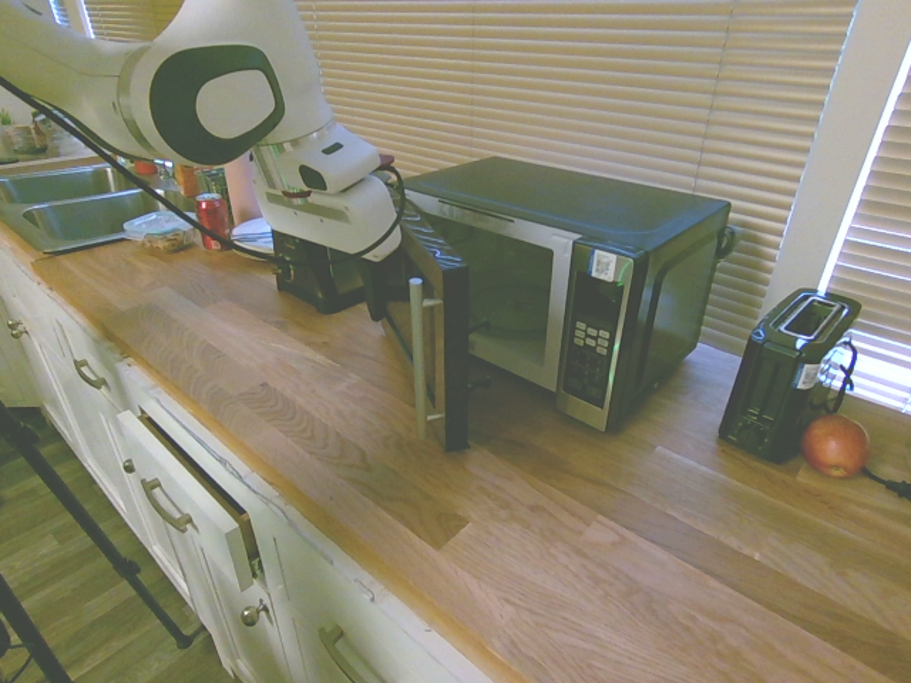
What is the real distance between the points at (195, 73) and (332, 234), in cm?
20.1
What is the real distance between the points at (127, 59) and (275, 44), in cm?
11.3
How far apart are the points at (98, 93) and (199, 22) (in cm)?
10.6
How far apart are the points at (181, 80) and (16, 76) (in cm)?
13.5
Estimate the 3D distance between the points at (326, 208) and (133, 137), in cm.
17.4
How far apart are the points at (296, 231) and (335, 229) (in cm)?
7.8
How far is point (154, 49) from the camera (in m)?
0.423
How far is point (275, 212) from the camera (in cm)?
63.6
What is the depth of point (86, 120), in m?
0.476
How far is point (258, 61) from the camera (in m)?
0.445
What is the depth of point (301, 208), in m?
0.595
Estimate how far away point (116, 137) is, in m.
0.476
